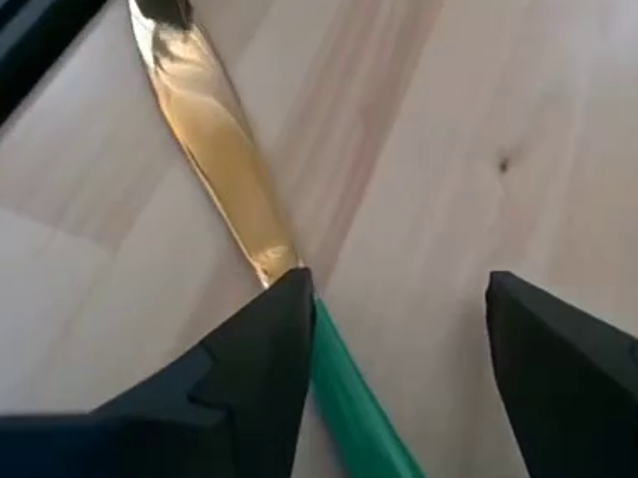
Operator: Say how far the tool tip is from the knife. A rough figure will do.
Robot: The knife is 0.05m away.
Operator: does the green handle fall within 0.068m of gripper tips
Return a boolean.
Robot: True
